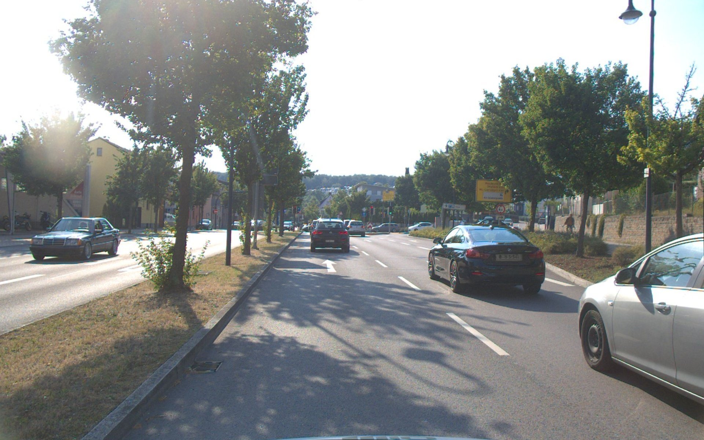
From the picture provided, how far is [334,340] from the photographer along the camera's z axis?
744 centimetres

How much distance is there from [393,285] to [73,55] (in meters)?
8.09

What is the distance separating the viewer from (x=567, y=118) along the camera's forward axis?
794 inches

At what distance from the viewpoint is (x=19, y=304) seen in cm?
1004

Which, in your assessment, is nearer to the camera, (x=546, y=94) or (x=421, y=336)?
(x=421, y=336)

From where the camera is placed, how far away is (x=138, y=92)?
8693mm

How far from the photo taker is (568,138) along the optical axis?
22.1 metres

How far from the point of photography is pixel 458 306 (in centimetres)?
1049

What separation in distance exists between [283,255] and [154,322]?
1632 centimetres

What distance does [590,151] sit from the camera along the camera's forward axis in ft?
73.1

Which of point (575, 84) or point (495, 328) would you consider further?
point (575, 84)

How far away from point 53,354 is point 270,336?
2.58m

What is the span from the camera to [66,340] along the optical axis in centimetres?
658

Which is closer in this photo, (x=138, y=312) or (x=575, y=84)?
(x=138, y=312)

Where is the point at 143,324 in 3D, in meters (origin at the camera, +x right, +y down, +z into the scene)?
(-2.71, 1.31, 7.51)

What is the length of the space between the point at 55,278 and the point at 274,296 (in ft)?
20.5

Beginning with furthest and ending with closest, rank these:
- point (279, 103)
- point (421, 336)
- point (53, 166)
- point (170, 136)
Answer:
1. point (53, 166)
2. point (279, 103)
3. point (170, 136)
4. point (421, 336)

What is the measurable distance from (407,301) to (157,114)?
5359mm

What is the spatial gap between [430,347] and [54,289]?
8.62 metres

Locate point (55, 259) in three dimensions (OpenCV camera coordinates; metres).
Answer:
(-10.03, 1.36, 19.63)

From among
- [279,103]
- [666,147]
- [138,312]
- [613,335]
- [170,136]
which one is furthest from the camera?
[279,103]

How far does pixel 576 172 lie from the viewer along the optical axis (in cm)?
2246

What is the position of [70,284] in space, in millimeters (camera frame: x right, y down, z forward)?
(-6280, 1425, 12943)
